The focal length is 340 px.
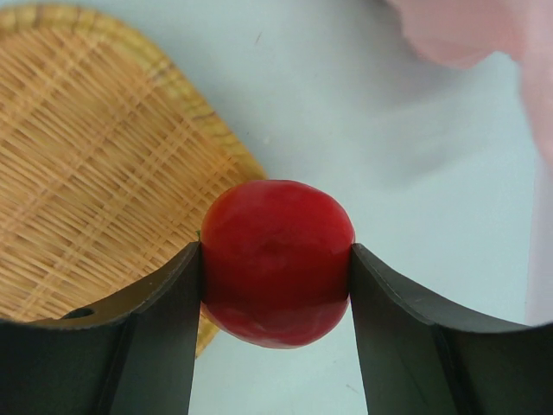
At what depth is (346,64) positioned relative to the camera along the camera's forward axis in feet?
0.91

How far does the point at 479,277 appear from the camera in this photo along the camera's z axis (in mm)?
459

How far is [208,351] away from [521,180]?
0.49m

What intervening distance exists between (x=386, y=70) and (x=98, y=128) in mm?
240

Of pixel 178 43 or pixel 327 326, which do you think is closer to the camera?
pixel 327 326

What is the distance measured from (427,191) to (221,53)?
0.26m

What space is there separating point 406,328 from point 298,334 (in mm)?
69

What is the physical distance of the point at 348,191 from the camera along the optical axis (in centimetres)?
30.0

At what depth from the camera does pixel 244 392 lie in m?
0.28

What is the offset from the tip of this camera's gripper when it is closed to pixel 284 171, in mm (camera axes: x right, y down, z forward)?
(9, -42, 111)

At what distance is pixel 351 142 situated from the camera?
0.958 feet

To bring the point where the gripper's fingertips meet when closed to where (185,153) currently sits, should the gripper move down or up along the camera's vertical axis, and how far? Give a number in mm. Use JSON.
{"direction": "up", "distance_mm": 47}

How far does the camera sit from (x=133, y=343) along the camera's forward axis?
73 millimetres

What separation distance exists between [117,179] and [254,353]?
0.17 meters

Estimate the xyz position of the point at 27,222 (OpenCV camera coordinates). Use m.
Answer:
(-0.124, 0.009, 0.172)

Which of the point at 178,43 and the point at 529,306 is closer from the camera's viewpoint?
the point at 178,43

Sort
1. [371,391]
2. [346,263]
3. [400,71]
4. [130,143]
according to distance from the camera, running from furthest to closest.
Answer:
[400,71] → [130,143] → [346,263] → [371,391]

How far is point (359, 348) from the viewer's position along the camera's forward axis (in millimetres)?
124

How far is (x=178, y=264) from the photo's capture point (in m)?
0.12

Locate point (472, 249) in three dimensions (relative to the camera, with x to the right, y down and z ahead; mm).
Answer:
(256, 58, 436)

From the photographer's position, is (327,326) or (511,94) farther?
(511,94)

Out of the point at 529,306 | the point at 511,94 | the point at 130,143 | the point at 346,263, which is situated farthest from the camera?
the point at 529,306

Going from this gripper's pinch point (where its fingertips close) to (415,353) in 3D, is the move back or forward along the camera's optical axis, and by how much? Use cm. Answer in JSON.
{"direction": "back", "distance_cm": 7.7}

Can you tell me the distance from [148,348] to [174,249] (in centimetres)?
13.7

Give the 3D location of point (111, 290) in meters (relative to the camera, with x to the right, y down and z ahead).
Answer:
(-0.095, 0.050, 0.197)

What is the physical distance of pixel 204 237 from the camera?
0.14m

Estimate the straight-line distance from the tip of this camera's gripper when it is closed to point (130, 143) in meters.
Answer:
0.10
